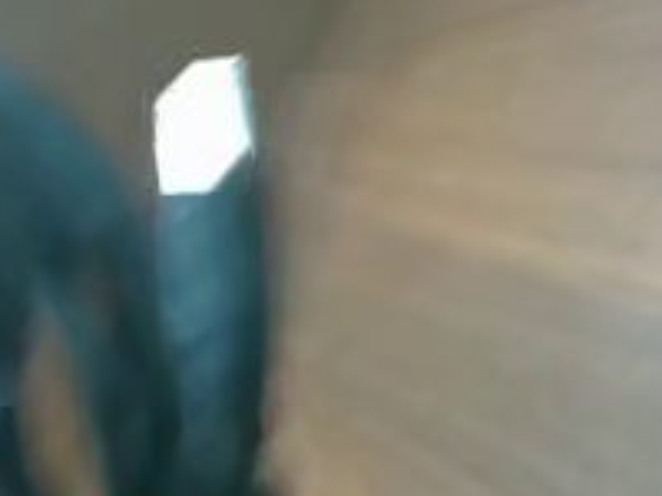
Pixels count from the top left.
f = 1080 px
Question: How far from the camera would you say point <51, 67> is?
[A] 91 centimetres [B] 787 centimetres [C] 383 centimetres [D] 187 centimetres
Answer: A

Question: How far from the camera would you say point <309, 405> is?
[A] 40 centimetres [B] 58 centimetres
Answer: B

Question: How far from the camera would you say point <504, 487> is?
[A] 81 centimetres [B] 19 centimetres [C] 39 centimetres [D] 165 centimetres
Answer: C

Question: How far from the camera would you say point <369, 81> is?
[A] 75 centimetres [B] 308 centimetres [C] 152 centimetres [D] 625 centimetres
Answer: A

Question: How far from the camera would you say point <465, 299> is?
[A] 25 centimetres [B] 48 centimetres [C] 94 centimetres [D] 181 centimetres
Answer: B

